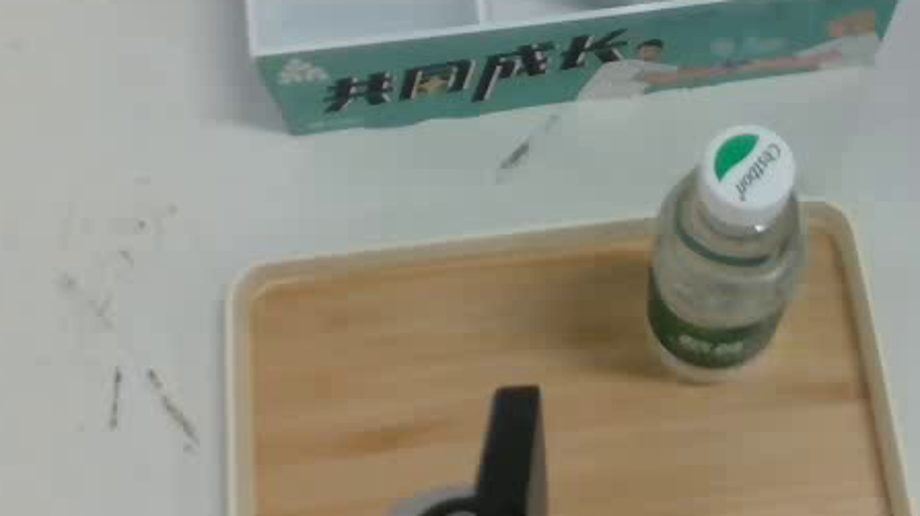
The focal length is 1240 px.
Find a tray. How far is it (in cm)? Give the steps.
Pixel: (404, 391)
Edges: (238, 463), (883, 394)
Span in pixels = sqrt((883 - 238)**2 + (463 - 394)**2) = 649 px
Actual span ~ 29.5 cm
Distance = focal length * actual span / span in pixels = 1240 * 29.5 / 649 = 56.4 cm
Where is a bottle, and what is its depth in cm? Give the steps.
Pixel: (727, 278)
Edges: (656, 238), (801, 258)
Span in pixels = sqrt((801 - 656)**2 + (258 - 238)**2) = 146 px
Actual span ~ 5.5 cm
Distance = focal length * actual span / span in pixels = 1240 * 5.5 / 146 = 46.7 cm
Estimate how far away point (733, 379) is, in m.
0.581
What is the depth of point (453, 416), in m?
0.574
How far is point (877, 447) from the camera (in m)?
0.573
